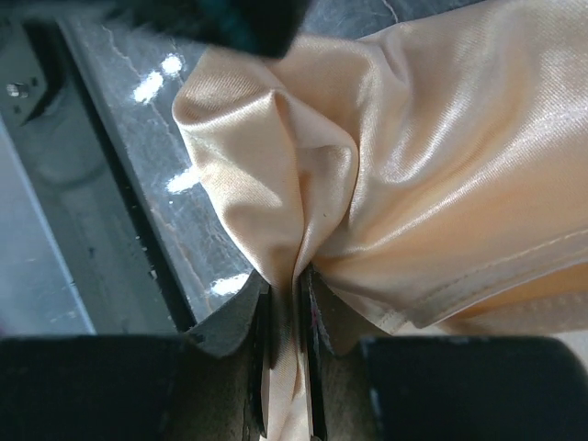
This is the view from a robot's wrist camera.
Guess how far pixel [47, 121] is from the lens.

Looks like 9.6 inches.

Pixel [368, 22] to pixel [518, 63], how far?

approx 1.8 inches

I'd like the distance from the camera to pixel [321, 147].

The depth is 4.4 inches.

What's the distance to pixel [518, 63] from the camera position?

I'd estimate 3.6 inches.

